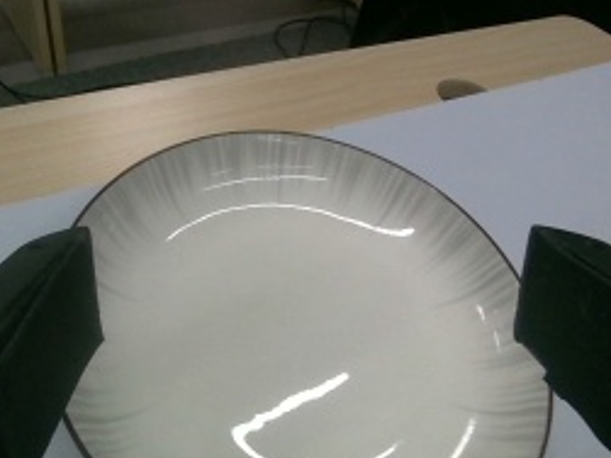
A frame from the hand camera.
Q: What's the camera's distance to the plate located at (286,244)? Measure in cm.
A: approx. 24.4 centimeters
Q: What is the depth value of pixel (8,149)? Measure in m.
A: approx. 0.279 meters
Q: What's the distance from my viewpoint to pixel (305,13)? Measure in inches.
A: approx. 74.5 inches
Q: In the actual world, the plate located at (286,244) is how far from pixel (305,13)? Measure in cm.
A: approx. 182.4 centimeters
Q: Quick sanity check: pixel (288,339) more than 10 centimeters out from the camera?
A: yep
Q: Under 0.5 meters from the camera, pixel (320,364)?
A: yep
